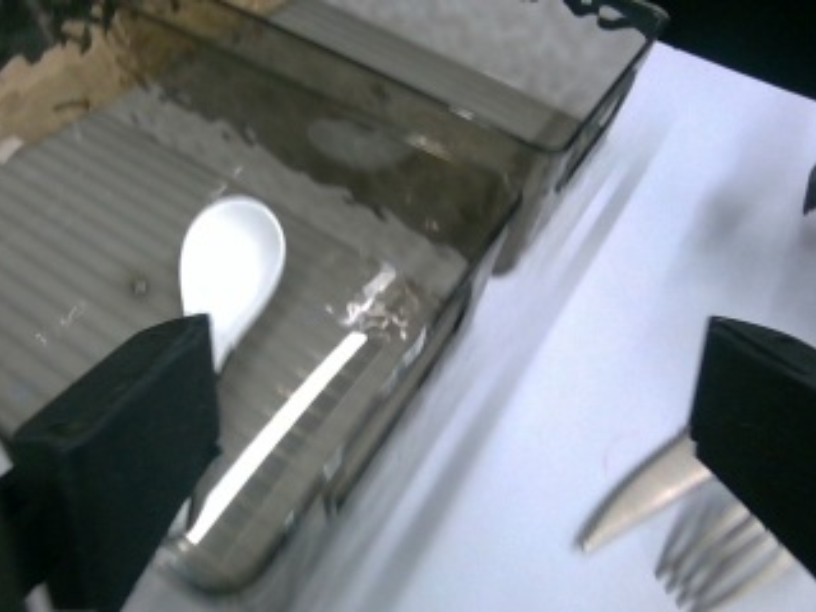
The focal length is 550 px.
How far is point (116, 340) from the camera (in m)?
0.224
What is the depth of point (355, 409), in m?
0.220
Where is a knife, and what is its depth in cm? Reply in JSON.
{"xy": [666, 478], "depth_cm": 21.7}
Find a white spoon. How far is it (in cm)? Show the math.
Location: (235, 240)
Edge pixels: (181, 248), (264, 303)
Size in the image = √((264 − 181)² + (303 − 248)²) = 100 px
Physical size ≈ 4.3 cm
Depth = focal length × physical size ÷ size in the image = 550 × 4.3 ÷ 100 = 23.6 cm
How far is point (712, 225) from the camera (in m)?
0.308
